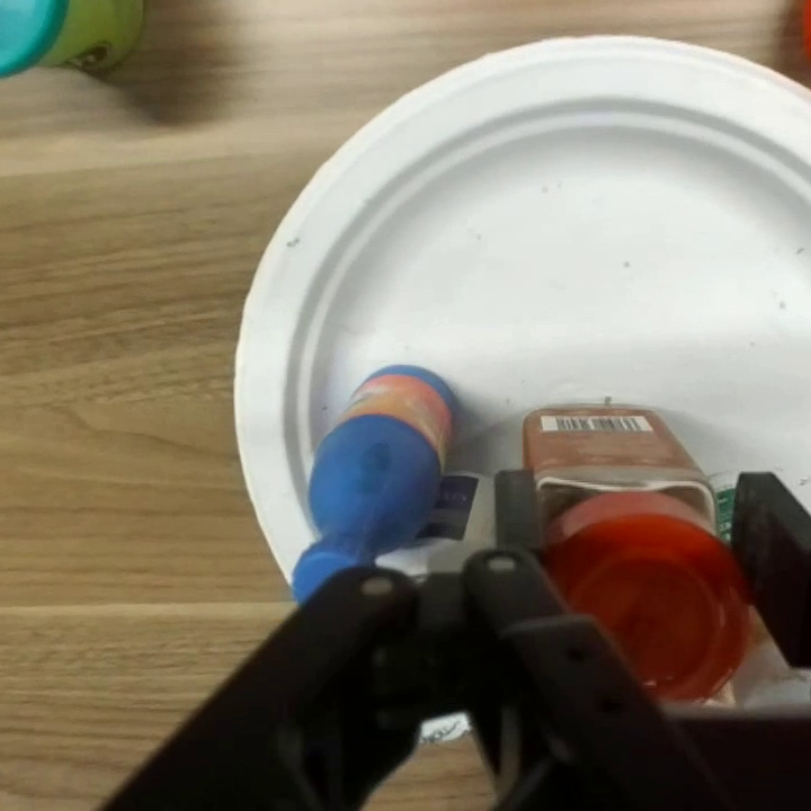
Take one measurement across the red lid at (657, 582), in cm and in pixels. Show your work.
True span ≈ 4.2 cm
Opposite edges: (582, 503), (736, 667)
Span in the image = √((736 - 582)² + (667 - 503)²) = 225 px
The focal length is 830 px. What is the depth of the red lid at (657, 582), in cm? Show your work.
Depth = focal length × true span / span in the image = 830 × 4.2 / 225 = 15.5 cm
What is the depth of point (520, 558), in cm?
12.7
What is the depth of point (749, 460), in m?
0.261
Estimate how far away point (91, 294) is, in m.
0.270
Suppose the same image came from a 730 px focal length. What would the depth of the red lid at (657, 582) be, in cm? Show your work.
Depth = focal length × true span / span in the image = 730 × 4.2 / 225 = 13.6 cm
